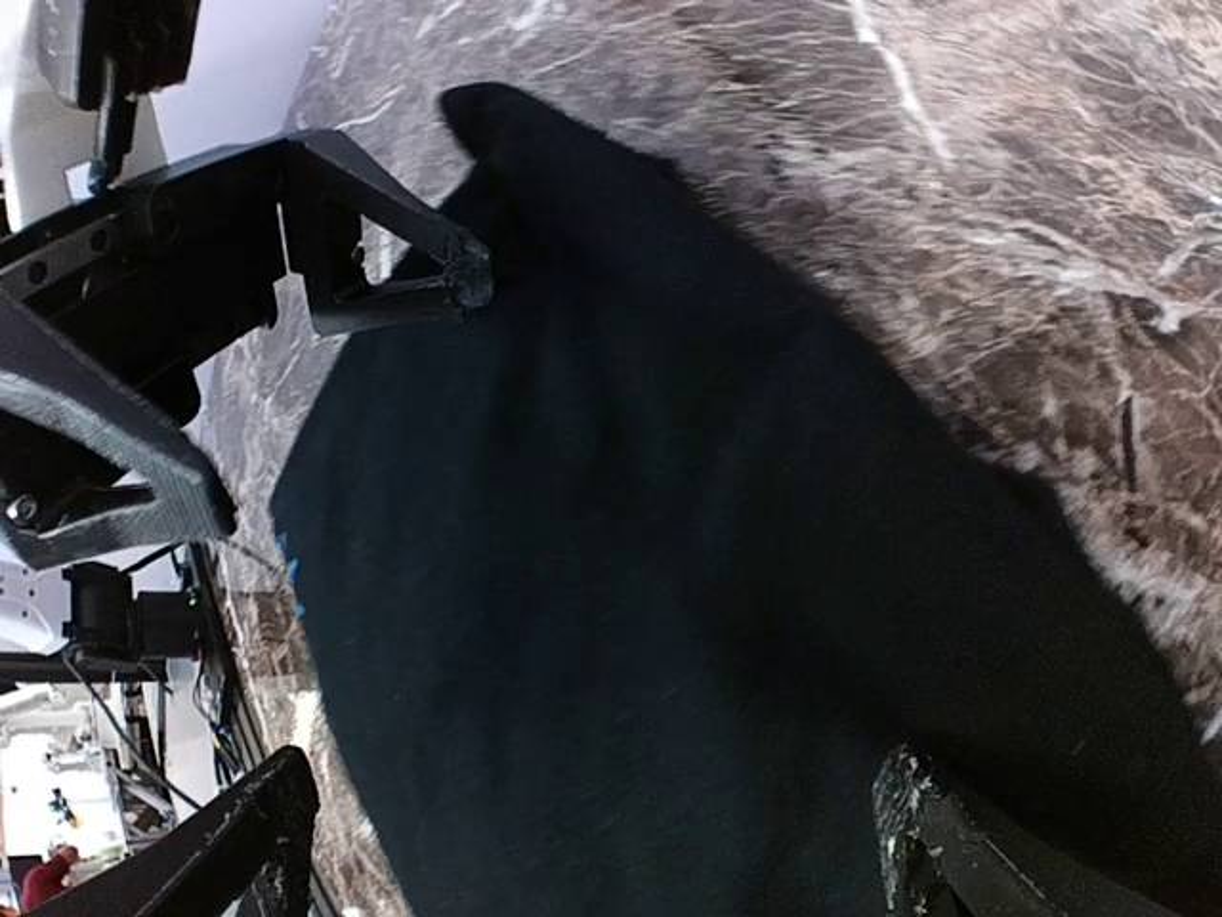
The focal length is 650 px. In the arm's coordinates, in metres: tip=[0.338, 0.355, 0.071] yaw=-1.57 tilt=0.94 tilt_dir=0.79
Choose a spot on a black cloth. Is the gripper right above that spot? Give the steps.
Black cloth: at (642, 549)
Where the gripper would land: (737, 737)
Error right in the picture ≈ -0.026 m
Error up in the picture ≈ 0.040 m
Picture right, in the arm's axes = (cos(yaw), sin(yaw)) = (cos(-1.57), sin(-1.57)) = (0.001, -1.000)
Picture up, in the arm's axes = (-sin(yaw), cos(yaw)) = (1.000, 0.001)
Move = error right * picture right + error up * picture up = -0.026 * (0.001, -1.000) + 0.040 * (1.000, 0.001) = (0.040, 0.026) m
Goal = tip + move = (0.338, 0.355) + (0.040, 0.026) = (0.378, 0.381) m
Distance to move = sqrt(0.040^2 + 0.026^2) = 0.048 m
Lined up (within 0.02 m)? 0.048 >= 0.02, so no
